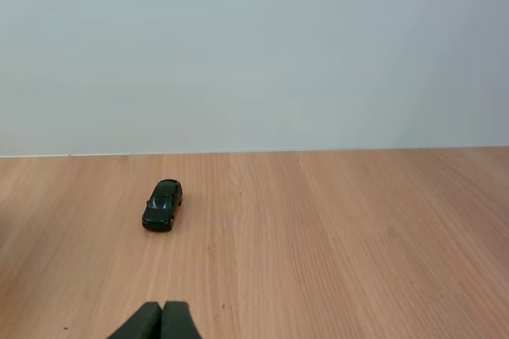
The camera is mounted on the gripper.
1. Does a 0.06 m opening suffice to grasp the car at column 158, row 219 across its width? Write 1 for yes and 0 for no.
1
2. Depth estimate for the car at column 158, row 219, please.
0.351 m
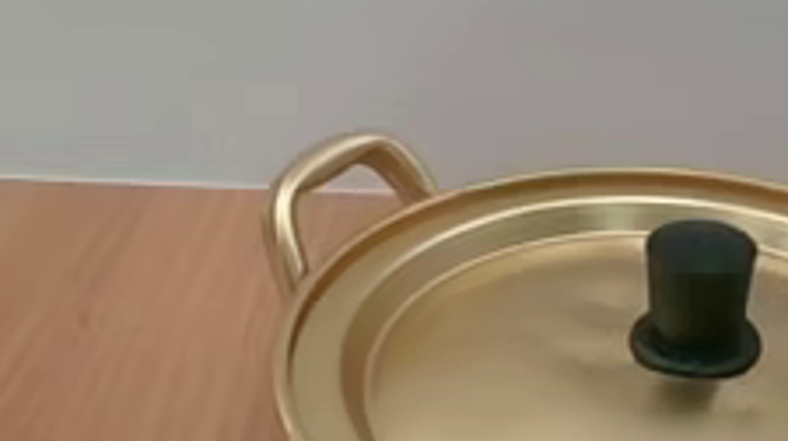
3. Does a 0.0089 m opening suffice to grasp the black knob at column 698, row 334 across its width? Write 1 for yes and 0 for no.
0
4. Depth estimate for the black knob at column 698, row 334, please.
0.271 m
